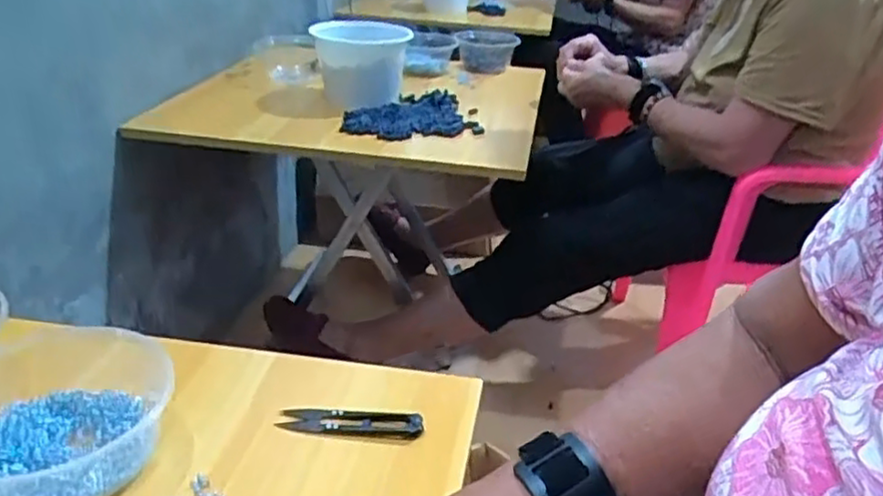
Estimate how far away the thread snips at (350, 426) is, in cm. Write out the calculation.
Opposite edges: (278, 422), (424, 429)
True span ≈ 10.5 cm
Span in pixels = √((424 - 278)² + (429 - 422)²) = 146 px
Focal length ≈ 710 px
Distance from the camera = focal length × true span / span in pixels = 710 × 10.5 / 146 = 51.1 cm
